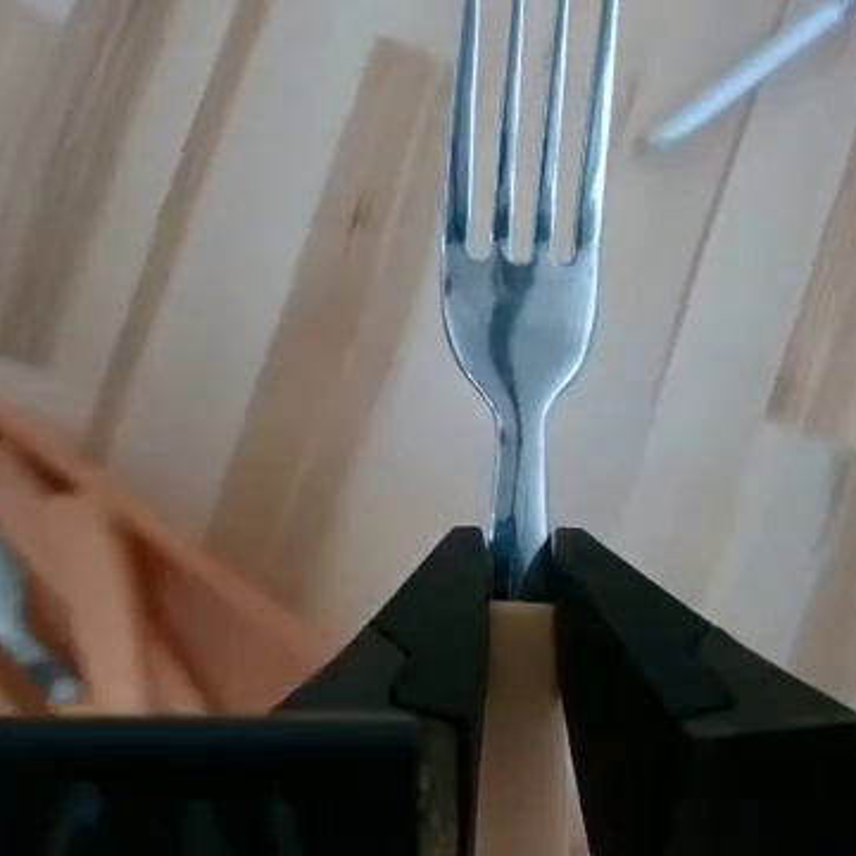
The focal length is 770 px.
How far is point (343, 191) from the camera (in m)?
0.250
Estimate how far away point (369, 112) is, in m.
0.250
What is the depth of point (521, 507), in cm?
10.4
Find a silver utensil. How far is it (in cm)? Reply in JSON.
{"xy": [669, 131], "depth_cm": 27.3}
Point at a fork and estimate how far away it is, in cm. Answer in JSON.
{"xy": [517, 305], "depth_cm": 11.0}
